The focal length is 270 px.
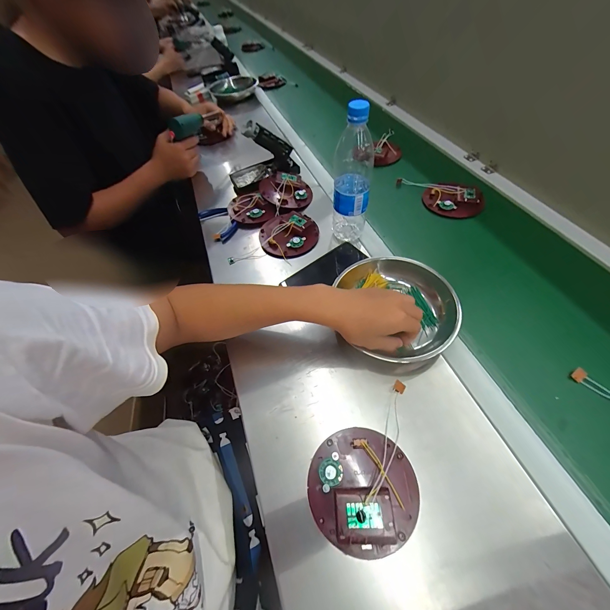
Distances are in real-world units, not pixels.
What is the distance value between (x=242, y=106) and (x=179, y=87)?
0.408 meters

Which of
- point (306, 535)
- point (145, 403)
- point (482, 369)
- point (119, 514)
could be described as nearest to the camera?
point (119, 514)

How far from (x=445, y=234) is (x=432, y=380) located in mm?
342

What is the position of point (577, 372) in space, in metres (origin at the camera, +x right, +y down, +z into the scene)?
(0.364, 0.090, 0.366)

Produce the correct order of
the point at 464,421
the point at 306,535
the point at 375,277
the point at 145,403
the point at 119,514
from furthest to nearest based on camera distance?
the point at 145,403 > the point at 306,535 > the point at 375,277 > the point at 464,421 > the point at 119,514

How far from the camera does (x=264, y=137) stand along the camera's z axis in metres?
0.627

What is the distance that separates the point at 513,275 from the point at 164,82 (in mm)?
1510

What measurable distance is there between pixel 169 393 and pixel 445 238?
3.403 feet

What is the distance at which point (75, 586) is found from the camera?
0.646ft

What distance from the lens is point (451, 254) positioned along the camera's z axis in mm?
572

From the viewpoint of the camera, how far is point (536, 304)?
520mm

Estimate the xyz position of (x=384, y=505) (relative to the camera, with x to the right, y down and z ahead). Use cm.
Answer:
(8.4, 21.2, 29.0)

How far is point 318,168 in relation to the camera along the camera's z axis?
867mm

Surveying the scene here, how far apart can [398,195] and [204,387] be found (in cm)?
89.3

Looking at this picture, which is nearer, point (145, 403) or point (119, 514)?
point (119, 514)

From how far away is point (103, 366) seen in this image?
0.753 ft

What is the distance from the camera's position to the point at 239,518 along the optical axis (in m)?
0.433

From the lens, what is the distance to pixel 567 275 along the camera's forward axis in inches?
18.94

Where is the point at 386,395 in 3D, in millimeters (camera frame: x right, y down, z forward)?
(116, 129, 390)

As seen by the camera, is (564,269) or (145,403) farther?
(145,403)

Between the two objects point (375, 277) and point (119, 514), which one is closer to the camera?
point (119, 514)

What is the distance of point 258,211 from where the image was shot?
608 mm

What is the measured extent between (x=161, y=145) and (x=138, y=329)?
0.599 metres
